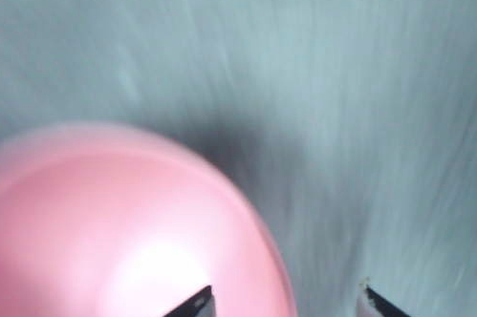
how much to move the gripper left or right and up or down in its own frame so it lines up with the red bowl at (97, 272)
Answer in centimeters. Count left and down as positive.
[9.5, 3.4]
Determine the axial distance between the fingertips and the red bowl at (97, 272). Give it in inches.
3.0
